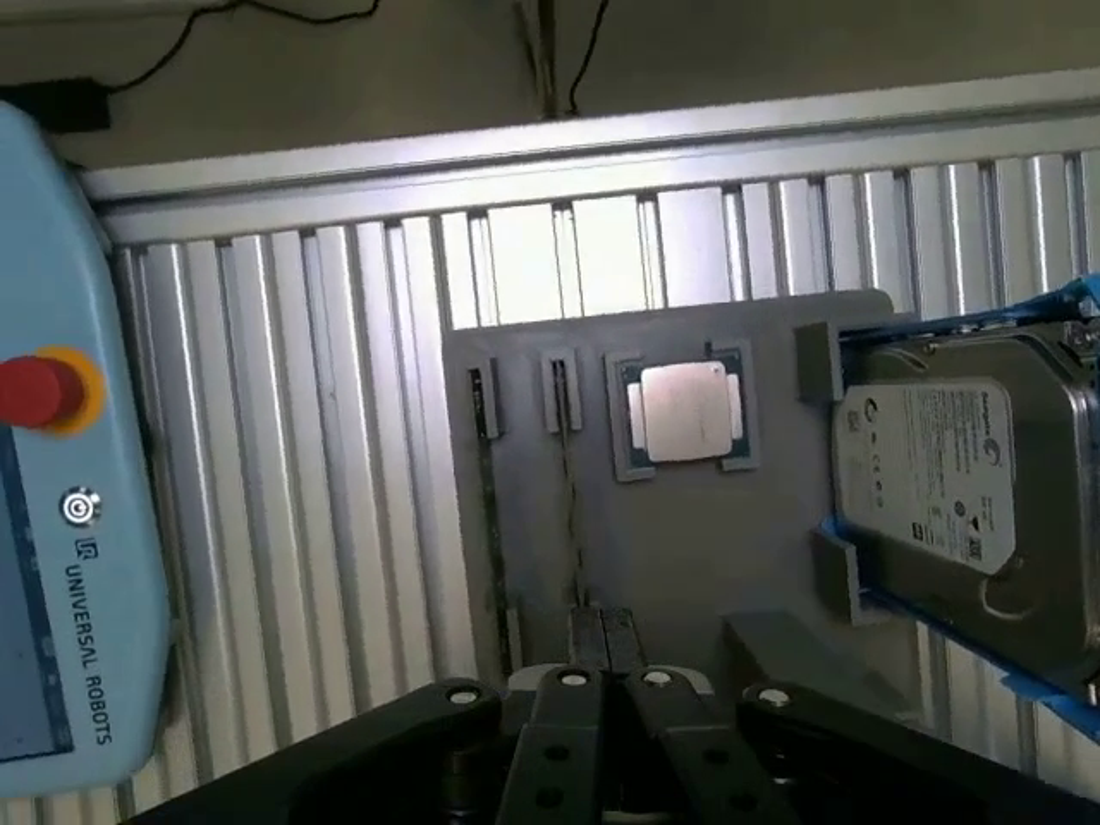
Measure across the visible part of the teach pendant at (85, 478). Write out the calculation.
Actual span ~ 25.7 cm
Edge pixels: (85, 198), (85, 788)
Apparent span = 788 - 198 = 590 px
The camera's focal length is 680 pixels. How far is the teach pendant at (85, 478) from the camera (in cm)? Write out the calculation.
Distance = focal length * actual span / apparent span = 680 * 25.7 / 590 = 29.6 cm
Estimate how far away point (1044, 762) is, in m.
0.327
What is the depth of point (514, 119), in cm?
118.8
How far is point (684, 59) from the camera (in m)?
1.139
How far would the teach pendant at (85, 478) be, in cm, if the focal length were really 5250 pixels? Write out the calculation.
Distance = focal length * actual span / apparent span = 5250 * 25.7 / 590 = 228.7 cm
